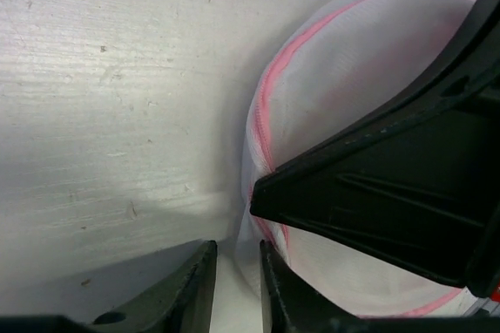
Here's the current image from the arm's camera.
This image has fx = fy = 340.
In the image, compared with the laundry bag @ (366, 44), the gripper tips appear lower.
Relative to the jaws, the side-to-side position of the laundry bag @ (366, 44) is 6.2 centimetres to the right.
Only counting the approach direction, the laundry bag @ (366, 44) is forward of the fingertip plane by 8.9 centimetres.
